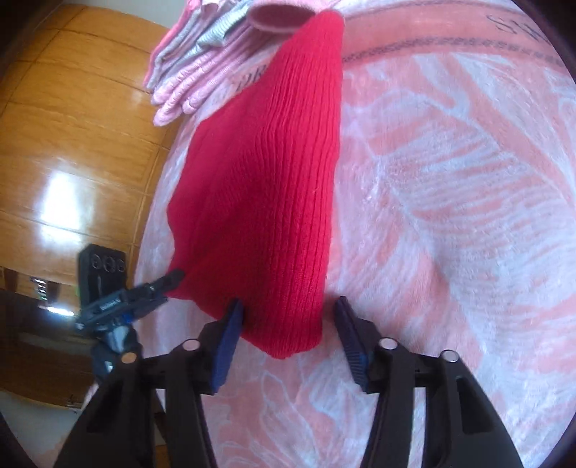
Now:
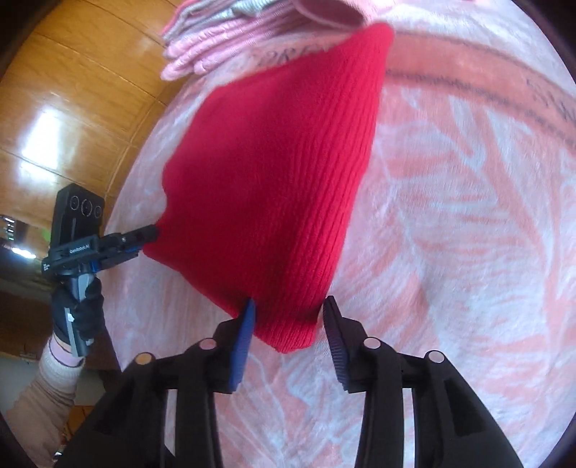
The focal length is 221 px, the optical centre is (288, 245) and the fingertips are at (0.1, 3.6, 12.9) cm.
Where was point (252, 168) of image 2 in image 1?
[233, 185]
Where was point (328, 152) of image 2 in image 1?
[284, 141]
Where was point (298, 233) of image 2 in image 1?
[271, 227]
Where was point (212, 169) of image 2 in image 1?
[202, 196]
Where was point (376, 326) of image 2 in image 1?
[392, 321]
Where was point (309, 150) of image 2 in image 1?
[268, 146]
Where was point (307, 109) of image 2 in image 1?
[262, 110]
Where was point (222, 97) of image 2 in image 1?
[208, 129]
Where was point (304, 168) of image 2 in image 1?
[266, 164]
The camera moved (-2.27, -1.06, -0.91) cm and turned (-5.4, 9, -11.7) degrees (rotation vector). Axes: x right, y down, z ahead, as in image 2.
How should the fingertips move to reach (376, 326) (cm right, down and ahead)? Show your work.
In image 1: (392, 321)
Lens distortion: significant, but it mostly cancels in the depth
With the camera's turn undone = (392, 321) rotated by (5.4, -9, 11.7) degrees = (336, 310)
Shift in x = 336 − 376 = -40 px
Pixels from centre = 336 − 288 = 48 px
Depth = (focal length × move right − pixels from centre × move ahead) / shift = (221 × (-2.27) − 48 × (-0.91)) / (-40) = (-501.67 − (-43.68)) / (-40) = -457.99 / (-40) = 11.4 cm
Right of the camera ≈ 5.1 cm
Down from the camera ≈ 4.7 cm
Offset = (right, down, depth) − fingertips = (5.1, 4.7, 11.4) − (0.1, 3.6, 12.9) = (5.0, 1.1, -1.5) cm
Between the fingers? maybe
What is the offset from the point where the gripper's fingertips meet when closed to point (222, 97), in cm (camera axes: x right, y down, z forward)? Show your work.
In image 1: (208, 129)
Lens distortion: too large to triangulate
Estimated depth ≈ 21.0 cm
Right of the camera ≈ -7.7 cm
Down from the camera ≈ -17.4 cm
Offset = (right, down, depth) − fingertips = (-7.7, -17.4, 21.0) − (0.1, 3.6, 12.9) = (-7.8, -21.0, 8.1) cm
Between the fingers? no
